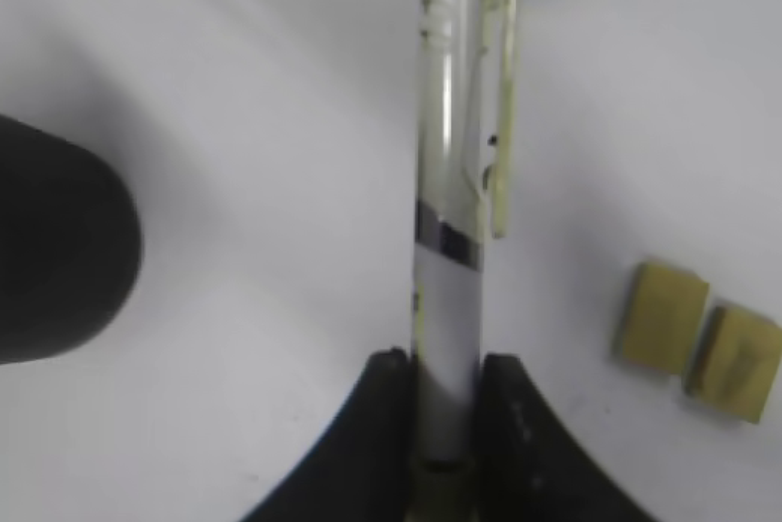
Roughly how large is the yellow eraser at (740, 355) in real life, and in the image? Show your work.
True size ≈ 3.2 cm
Edges: (720, 409), (756, 314)
Size in pixels = √((756 - 720)² + (409 - 314)²) = 102 px
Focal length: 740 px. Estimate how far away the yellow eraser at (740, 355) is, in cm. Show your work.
Distance from the camera = focal length × true size / size in pixels = 740 × 3.2 / 102 = 23.2 cm
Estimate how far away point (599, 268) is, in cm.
25.0
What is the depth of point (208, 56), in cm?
26.1
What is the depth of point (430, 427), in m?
0.110
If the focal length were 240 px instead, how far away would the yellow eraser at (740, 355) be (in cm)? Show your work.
Distance from the camera = focal length × true size / size in pixels = 240 × 3.2 / 102 = 7.5 cm
